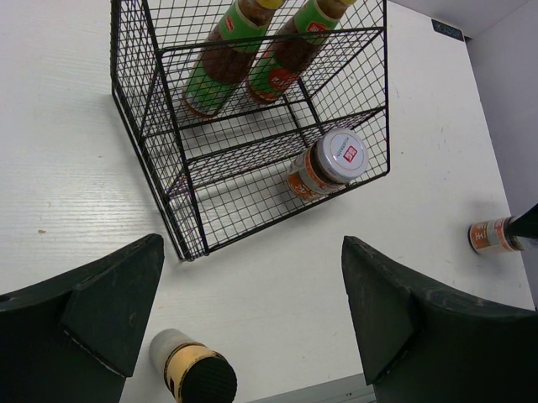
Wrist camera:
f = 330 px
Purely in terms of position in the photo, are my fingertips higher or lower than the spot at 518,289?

In the photo, the fingertips appear higher than the spot at 518,289.

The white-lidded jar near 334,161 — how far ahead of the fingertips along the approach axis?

About 18.1cm along the axis.

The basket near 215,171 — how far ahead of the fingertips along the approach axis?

About 20.8cm along the axis.

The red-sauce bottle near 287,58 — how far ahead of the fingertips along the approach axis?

About 27.4cm along the axis.

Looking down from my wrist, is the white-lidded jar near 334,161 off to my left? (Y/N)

N

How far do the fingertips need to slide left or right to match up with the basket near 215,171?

It's 5.4cm to the left.

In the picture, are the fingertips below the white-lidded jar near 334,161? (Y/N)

Y.

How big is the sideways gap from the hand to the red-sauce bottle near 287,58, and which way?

Maybe 3.0cm to the right.

